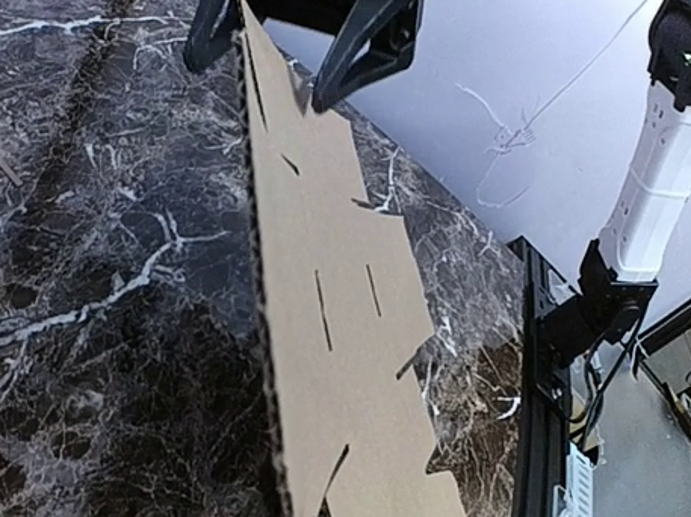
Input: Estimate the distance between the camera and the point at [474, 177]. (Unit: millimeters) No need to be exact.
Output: 734 mm
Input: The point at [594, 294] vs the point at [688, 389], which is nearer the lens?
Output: the point at [594, 294]
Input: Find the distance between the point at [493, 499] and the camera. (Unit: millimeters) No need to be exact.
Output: 368 mm
